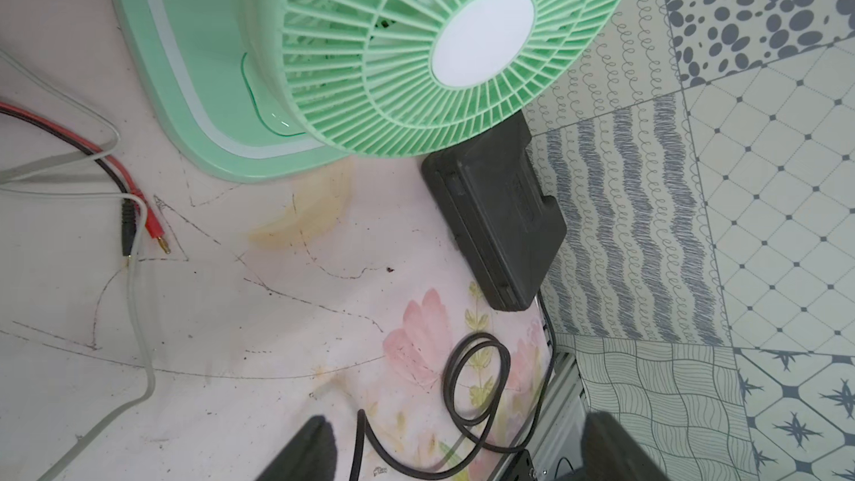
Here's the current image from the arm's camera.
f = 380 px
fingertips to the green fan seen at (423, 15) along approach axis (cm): 12.9
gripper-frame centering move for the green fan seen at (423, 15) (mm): left 16; up 86
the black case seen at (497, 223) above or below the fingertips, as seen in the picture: above
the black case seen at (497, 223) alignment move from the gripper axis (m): right 0.048; down 0.139
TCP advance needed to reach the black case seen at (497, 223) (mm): 373
